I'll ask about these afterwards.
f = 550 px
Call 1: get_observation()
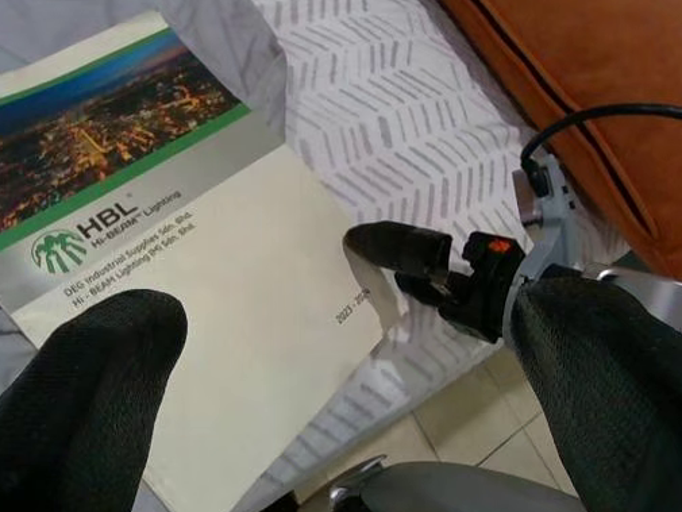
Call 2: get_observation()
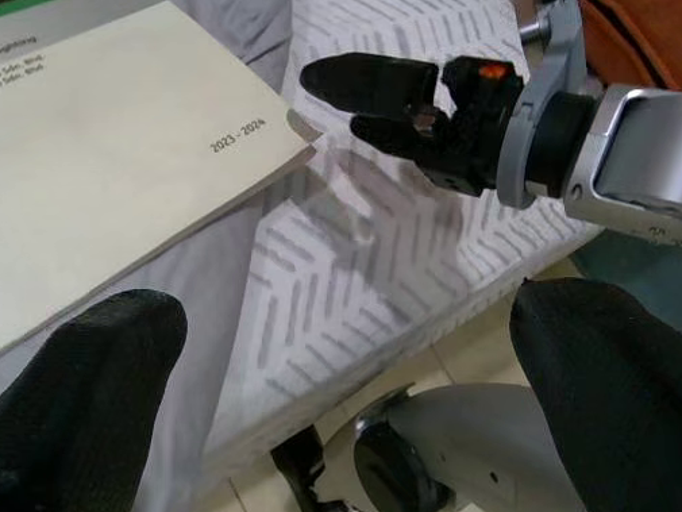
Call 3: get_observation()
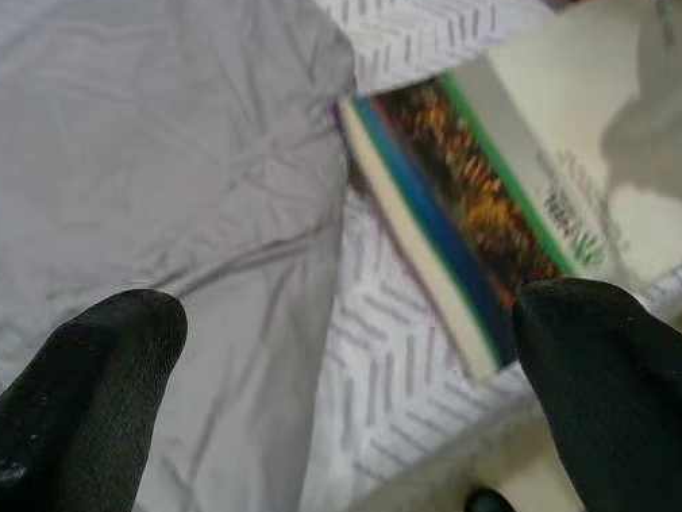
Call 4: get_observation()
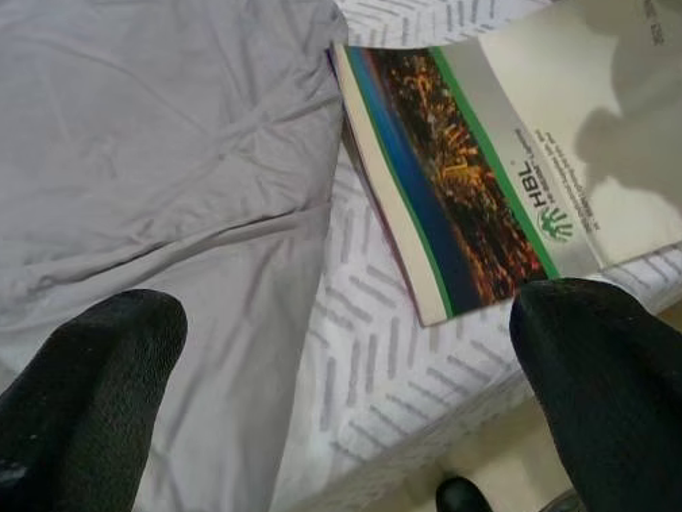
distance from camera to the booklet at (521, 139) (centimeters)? 40.6 cm
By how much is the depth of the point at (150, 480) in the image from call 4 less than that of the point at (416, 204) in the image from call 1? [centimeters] 21.6 cm
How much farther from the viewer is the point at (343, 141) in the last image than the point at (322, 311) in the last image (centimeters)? 5.6 cm
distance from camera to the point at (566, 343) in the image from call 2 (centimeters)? 8.5 cm
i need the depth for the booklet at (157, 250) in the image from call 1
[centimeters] 29.5 cm
